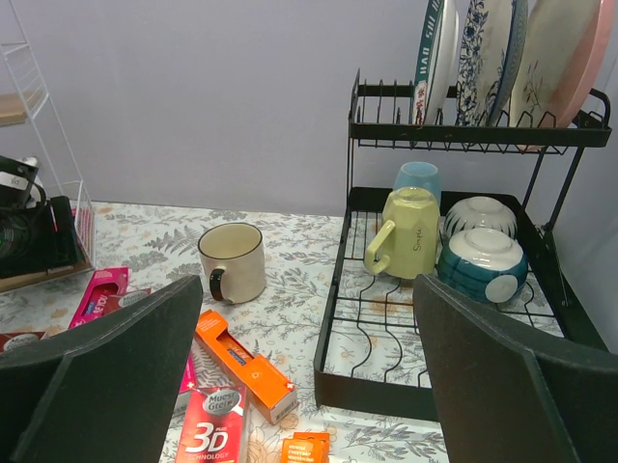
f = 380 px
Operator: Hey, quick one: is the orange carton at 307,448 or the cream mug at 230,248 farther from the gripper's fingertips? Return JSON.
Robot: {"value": "cream mug"}
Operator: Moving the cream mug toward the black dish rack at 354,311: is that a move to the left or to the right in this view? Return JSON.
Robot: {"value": "right"}
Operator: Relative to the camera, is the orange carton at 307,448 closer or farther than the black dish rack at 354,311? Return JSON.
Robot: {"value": "closer"}
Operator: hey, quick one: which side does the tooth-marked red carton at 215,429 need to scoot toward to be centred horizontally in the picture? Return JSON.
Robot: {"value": "right"}
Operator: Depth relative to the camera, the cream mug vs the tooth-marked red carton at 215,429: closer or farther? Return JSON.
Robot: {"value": "farther"}
